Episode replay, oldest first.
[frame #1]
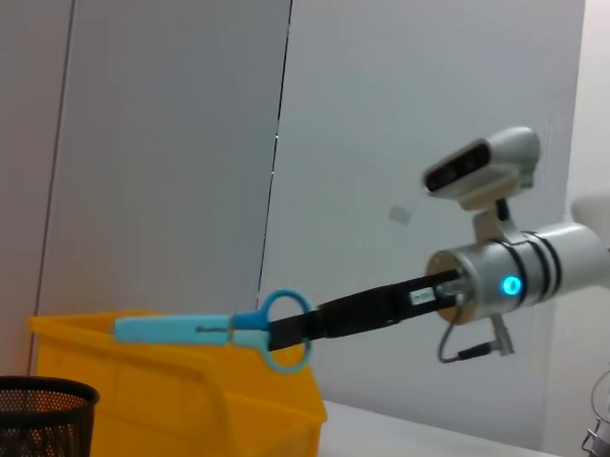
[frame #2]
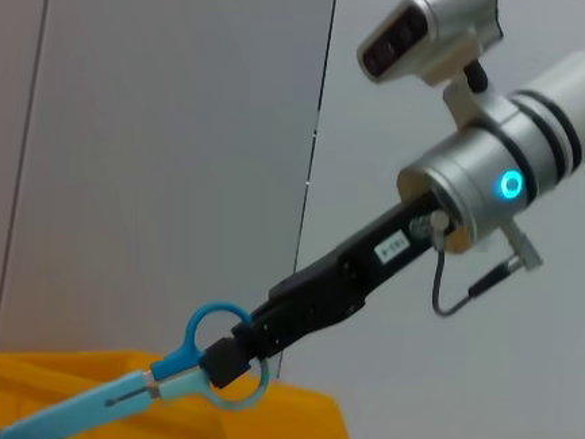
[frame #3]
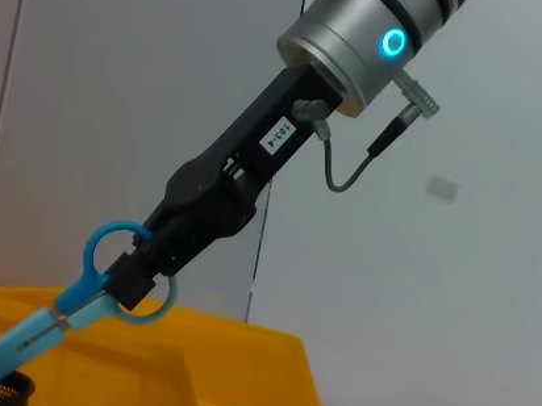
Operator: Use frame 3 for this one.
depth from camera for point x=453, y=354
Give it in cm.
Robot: 81.1cm
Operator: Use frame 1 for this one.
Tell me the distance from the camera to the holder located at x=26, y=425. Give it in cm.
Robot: 31.9cm
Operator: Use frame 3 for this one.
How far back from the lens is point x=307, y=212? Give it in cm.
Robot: 89.9cm
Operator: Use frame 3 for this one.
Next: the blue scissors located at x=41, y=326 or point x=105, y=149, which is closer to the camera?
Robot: The blue scissors located at x=41, y=326
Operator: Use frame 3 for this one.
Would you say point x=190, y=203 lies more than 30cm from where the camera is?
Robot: Yep
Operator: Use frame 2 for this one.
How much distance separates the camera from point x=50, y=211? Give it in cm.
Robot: 59.1cm
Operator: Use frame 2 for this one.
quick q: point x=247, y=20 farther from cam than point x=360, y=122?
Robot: Nope
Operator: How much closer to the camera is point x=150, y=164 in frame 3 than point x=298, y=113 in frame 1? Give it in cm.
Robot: 18.5cm
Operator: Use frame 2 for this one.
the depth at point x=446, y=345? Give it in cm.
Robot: 83.0cm
